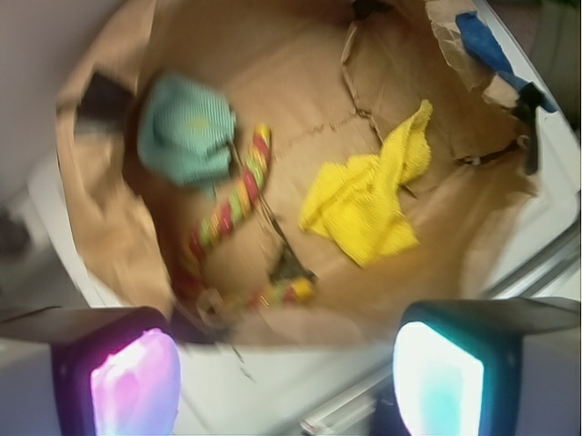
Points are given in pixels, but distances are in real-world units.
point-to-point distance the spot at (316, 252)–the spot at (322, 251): 0.5 centimeters
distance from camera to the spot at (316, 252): 23.7 centimeters
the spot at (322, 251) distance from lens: 23.6 centimeters
